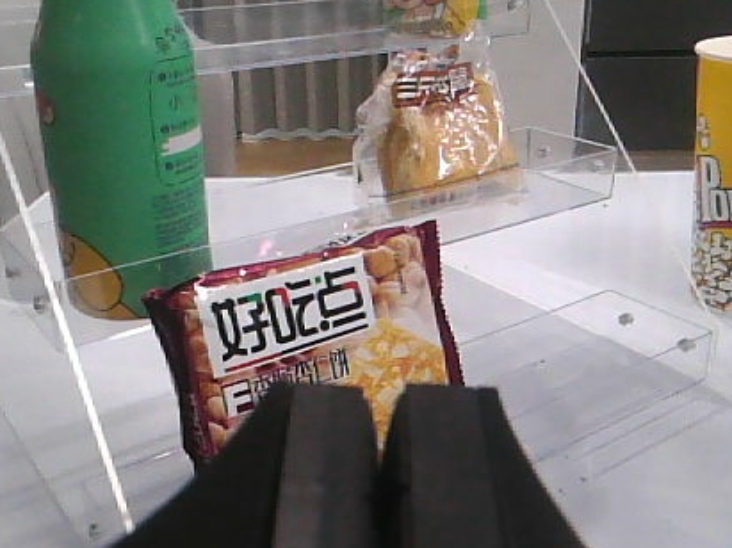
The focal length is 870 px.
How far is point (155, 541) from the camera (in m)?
0.076
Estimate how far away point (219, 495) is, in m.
0.085
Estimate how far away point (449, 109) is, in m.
0.481
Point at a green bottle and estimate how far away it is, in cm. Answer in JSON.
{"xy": [111, 52], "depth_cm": 34.3}
